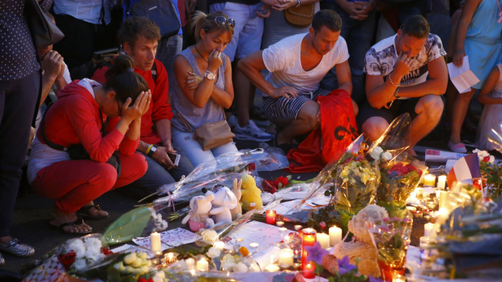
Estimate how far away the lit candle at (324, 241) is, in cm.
555.1
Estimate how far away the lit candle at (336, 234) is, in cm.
572.3
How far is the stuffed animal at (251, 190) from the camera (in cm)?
682.8
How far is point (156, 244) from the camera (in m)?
5.434
